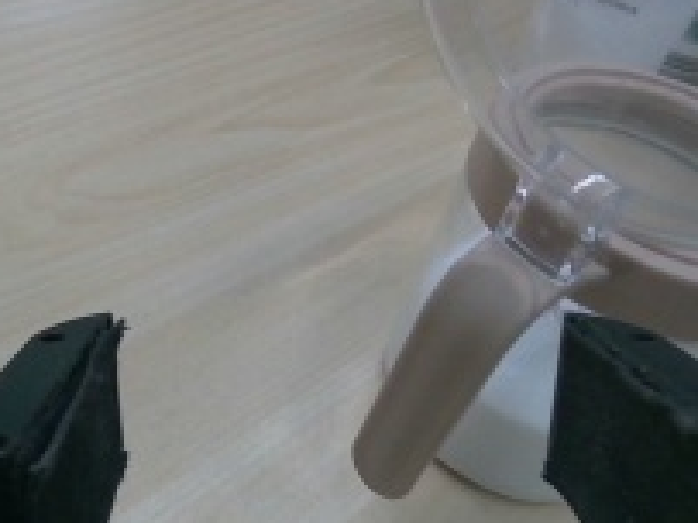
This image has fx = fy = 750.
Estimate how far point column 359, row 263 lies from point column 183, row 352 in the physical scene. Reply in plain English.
Looks like 74 millimeters.
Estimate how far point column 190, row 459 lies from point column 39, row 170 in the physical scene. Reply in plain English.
Looks like 126 millimeters.
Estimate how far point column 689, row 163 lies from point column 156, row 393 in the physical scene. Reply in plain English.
Looks like 155 millimeters.
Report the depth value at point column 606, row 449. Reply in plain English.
Somewhere near 90 millimeters.
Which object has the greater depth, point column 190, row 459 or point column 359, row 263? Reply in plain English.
Point column 359, row 263.
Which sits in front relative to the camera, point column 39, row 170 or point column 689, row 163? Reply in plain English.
Point column 689, row 163 is nearer.
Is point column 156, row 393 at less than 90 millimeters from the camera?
no
